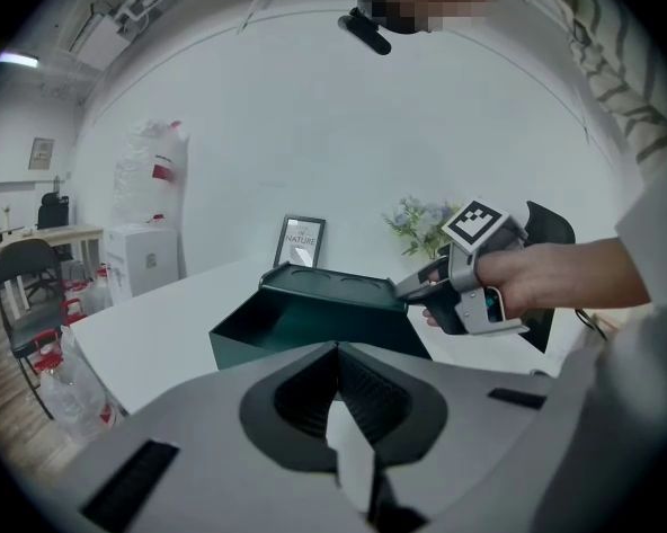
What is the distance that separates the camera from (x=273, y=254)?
0.636m

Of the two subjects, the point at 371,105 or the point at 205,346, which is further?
the point at 371,105

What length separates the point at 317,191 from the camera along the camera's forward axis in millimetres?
578

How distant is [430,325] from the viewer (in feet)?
0.763

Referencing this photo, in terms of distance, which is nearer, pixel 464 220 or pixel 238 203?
pixel 464 220

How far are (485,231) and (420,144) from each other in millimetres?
557

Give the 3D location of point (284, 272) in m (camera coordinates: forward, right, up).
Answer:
(0.337, -0.099, -0.012)

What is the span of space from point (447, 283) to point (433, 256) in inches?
13.76

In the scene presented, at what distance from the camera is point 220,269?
0.463 m

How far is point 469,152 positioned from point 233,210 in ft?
3.183

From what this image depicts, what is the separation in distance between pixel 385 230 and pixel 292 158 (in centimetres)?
44.0

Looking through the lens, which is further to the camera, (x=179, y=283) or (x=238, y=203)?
(x=238, y=203)

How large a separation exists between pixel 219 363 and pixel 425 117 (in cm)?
87.9

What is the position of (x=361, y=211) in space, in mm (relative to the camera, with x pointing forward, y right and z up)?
(582, 99, 197)

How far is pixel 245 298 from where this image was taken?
0.341 m

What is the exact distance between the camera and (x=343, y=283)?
1.097 feet

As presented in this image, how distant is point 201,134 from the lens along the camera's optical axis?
1.794 feet

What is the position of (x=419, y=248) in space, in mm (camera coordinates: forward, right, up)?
(507, 275, 56)

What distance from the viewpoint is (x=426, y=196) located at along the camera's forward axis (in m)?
0.545

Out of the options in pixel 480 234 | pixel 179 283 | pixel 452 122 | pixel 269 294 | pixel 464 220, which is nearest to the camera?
pixel 480 234

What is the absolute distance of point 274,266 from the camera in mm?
570

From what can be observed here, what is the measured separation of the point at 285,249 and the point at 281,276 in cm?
28.9

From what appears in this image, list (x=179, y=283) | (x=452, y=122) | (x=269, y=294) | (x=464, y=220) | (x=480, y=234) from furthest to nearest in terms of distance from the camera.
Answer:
(x=452, y=122)
(x=179, y=283)
(x=269, y=294)
(x=464, y=220)
(x=480, y=234)
